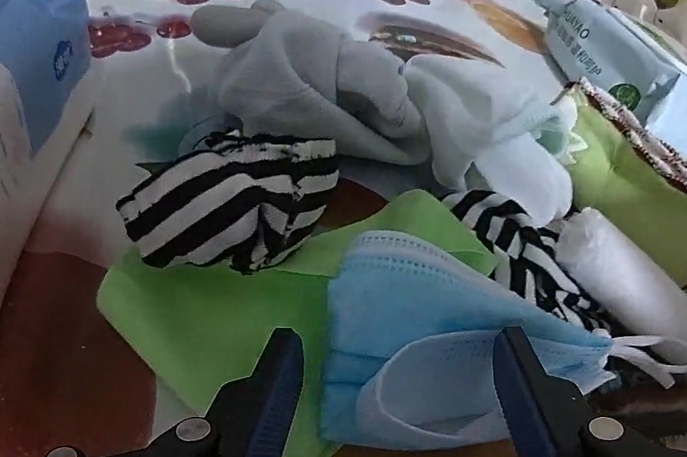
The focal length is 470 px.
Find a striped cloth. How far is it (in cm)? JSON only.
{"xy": [238, 201], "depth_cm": 10.5}
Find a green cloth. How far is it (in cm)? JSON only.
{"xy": [200, 327], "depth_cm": 11.9}
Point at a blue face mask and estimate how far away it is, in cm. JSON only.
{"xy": [415, 320], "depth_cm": 11.2}
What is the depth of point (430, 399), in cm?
11.0
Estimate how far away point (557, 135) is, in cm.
17.1
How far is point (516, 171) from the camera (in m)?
0.17
